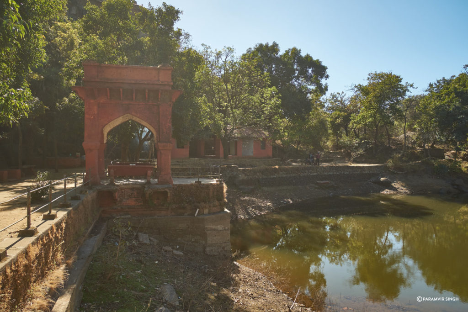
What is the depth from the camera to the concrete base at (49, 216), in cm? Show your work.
Opposite edges: (42, 217), (57, 216)
Actual size across the view ~ 29.7 cm
Size in pixels = sqrt((57 - 42)**2 + (217 - 216)**2) = 15 px
Focal length ~ 300 px
Depth = focal length * actual size / size in pixels = 300 * 29.7 / 15 = 594.0 cm
